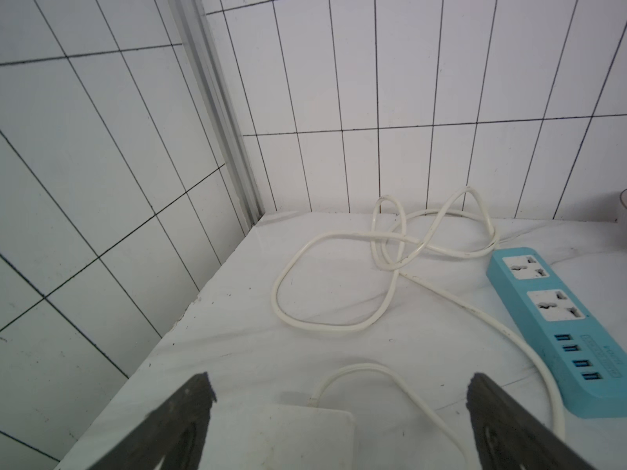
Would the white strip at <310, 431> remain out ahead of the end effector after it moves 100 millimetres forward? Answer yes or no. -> no
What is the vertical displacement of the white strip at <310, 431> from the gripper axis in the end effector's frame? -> 112 millimetres down
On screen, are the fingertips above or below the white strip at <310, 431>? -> above
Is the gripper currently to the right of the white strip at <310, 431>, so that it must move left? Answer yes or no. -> yes
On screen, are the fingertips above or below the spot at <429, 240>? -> below
